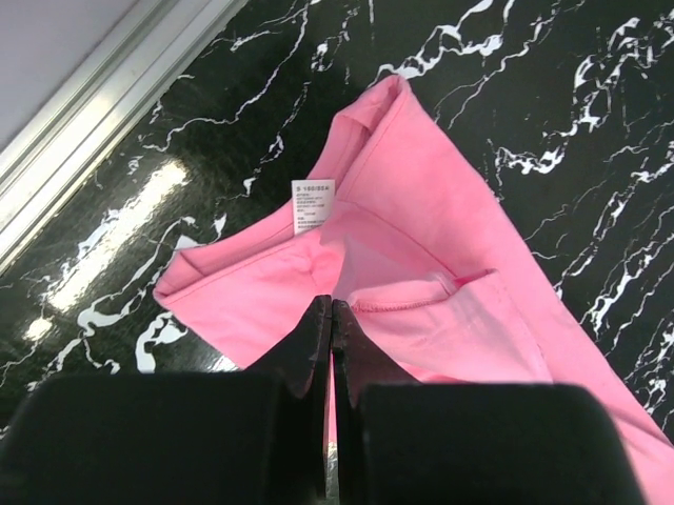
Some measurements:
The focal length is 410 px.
The nearer to the camera, of point (273, 24) and point (338, 316), is point (338, 316).
The straight-line distance between point (273, 24) and point (196, 29) is 0.05 metres.
The real-world distance between point (290, 24) and point (169, 210) is approximately 0.15 metres.
Between point (474, 147) and point (169, 210), the one more in the foreground is point (169, 210).
Judging by eye, point (38, 258) is 0.26 metres from the camera.
The 3D distance between point (38, 258) and point (338, 316) comes to 0.23 metres.
Point (290, 24) sits 0.27 metres from the camera.
